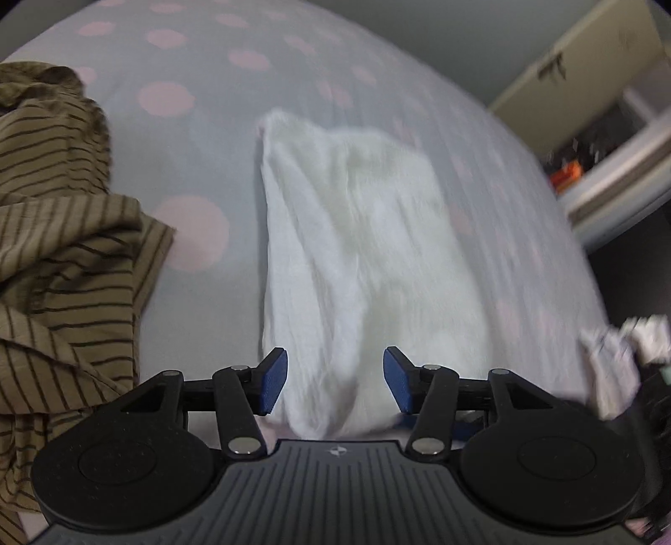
From where the camera sits, does the bed seen at column 201, row 126 lie nearer than the point at column 360, row 105? -> yep
Work out how far the point at column 352, row 378 is from the camera's viewpoint. In millimetres, please. A rough figure will do. -> approximately 204 millimeters
Find the distance between the point at column 230, row 176 and the camera. In millimetres, please. A rough figure will do. -> approximately 256 millimeters
camera to the point at column 589, row 261 distance pls
In millimetres, please. A rough figure will do. -> approximately 1663 millimeters
